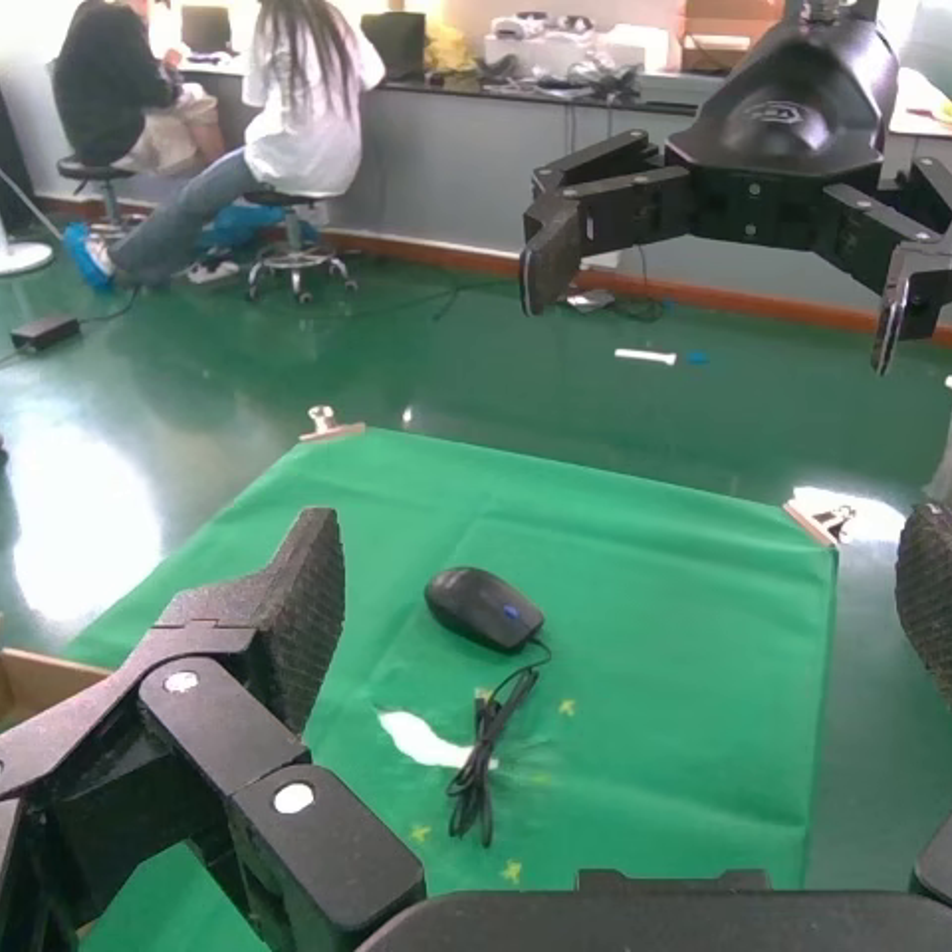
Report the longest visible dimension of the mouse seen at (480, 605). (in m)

about 0.098 m

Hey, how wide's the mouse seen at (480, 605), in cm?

about 5.8 cm

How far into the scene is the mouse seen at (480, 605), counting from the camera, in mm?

about 703 mm

